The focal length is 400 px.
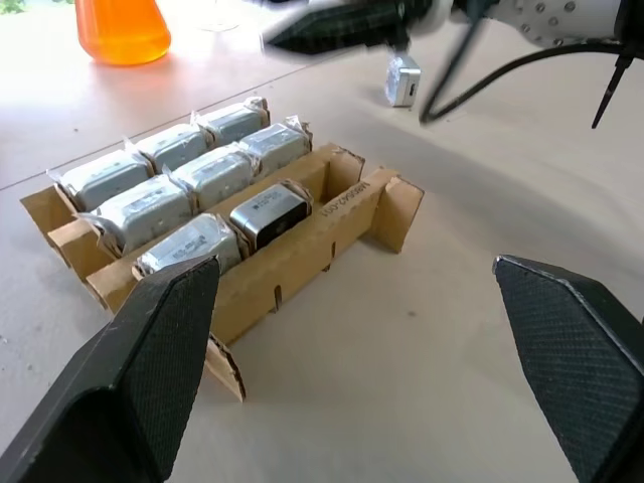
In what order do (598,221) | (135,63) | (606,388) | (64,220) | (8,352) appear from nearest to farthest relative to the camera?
(606,388), (8,352), (64,220), (598,221), (135,63)

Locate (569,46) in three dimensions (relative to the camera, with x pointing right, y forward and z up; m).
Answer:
(0.152, 0.242, 0.122)

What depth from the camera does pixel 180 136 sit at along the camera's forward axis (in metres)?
0.25

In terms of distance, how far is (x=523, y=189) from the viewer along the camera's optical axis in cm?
31.5

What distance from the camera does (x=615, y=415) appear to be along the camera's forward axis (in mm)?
60

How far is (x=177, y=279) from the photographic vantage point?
0.08 metres

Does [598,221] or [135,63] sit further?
[135,63]

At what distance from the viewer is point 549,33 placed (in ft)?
0.78

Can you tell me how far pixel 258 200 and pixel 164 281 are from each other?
5.46 inches

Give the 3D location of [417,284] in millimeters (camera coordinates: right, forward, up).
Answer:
(55, 235, -24)

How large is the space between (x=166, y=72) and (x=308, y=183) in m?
0.26

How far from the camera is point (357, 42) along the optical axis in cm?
22.6

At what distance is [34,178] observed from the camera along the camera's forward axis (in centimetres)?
27.3

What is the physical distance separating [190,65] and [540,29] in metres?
0.34

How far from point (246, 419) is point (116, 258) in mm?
101

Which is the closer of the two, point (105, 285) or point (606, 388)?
point (606, 388)

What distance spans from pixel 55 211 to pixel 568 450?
245 mm

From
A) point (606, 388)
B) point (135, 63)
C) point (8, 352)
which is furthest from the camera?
point (135, 63)

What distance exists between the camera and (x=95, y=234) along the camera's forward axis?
19.2 centimetres

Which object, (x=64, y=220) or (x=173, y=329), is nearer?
(x=173, y=329)

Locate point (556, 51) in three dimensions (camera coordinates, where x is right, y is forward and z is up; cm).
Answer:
(14.8, 24.8, 12.2)

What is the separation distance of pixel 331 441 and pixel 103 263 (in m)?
0.14

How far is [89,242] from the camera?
193 mm
